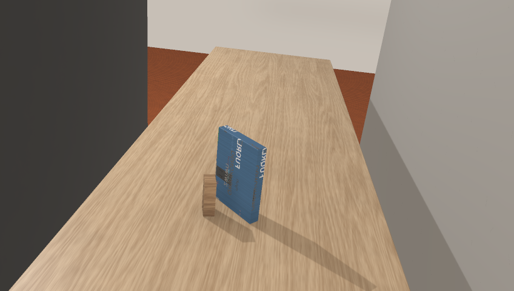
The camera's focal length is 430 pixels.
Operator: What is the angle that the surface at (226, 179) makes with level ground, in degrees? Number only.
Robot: 90
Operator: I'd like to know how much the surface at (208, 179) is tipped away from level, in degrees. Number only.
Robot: 1
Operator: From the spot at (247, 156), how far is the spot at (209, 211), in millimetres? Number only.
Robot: 114
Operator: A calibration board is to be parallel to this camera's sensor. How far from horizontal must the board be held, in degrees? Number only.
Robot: 66
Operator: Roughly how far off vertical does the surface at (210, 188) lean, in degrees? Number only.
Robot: 0
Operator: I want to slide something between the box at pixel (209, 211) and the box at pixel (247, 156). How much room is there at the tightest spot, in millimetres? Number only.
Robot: 22
